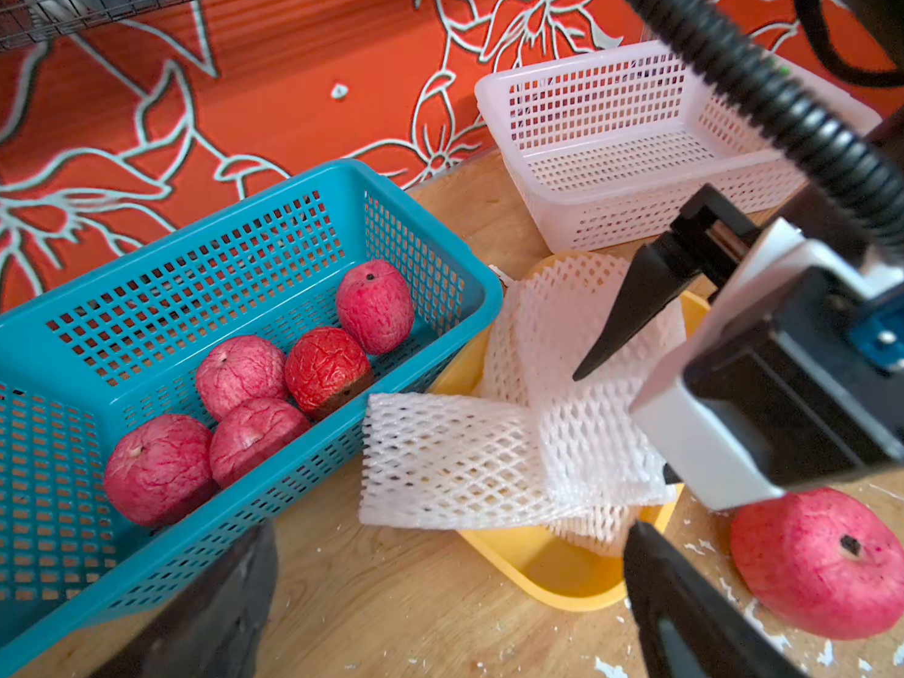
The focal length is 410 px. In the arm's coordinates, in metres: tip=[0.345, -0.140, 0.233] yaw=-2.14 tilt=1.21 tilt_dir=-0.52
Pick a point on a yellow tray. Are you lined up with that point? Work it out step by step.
Yellow tray: at (546, 558)
Where the gripper would land, going straight down: (488, 647)
Offset right in the image ≈ 0.042 m
Offset up in the image ≈ 0.044 m
Image right, in the arm's axes = (cos(yaw), sin(yaw)) = (cos(-2.14), sin(-2.14)) = (-0.539, -0.842)
Image up, in the arm's axes = (-sin(yaw), cos(yaw)) = (0.842, -0.539)
Move = offset right × image right + offset up × image up = 0.042 × (-0.539, -0.842) + 0.044 × (0.842, -0.539) = (0.014, -0.059) m
New position = tip + move = (0.345, -0.140) + (0.014, -0.059) = (0.359, -0.199) m
Distance to move = √(0.014² + (-0.059)²) = 0.061 m
Lined up (within 0.02 m)? 0.061 ≥ 0.02, so no
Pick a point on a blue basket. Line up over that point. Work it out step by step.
Blue basket: at (37, 565)
Where the gripper would land, going straight down: (488, 647)
Offset right in the image ≈ -0.266 m
Offset up in the image ≈ 0.032 m
Image right, in the arm's axes = (cos(yaw), sin(yaw)) = (cos(-2.14), sin(-2.14)) = (-0.539, -0.842)
Image up, in the arm's axes = (-sin(yaw), cos(yaw)) = (0.842, -0.539)
Move = offset right × image right + offset up × image up = -0.266 × (-0.539, -0.842) + 0.032 × (0.842, -0.539) = (0.170, 0.207) m
New position = tip + move = (0.345, -0.140) + (0.170, 0.207) = (0.515, 0.067) m
Distance to move = √(0.170² + 0.207²) = 0.268 m
Already lined up (within 0.02 m)? 0.268 ≥ 0.02, so no
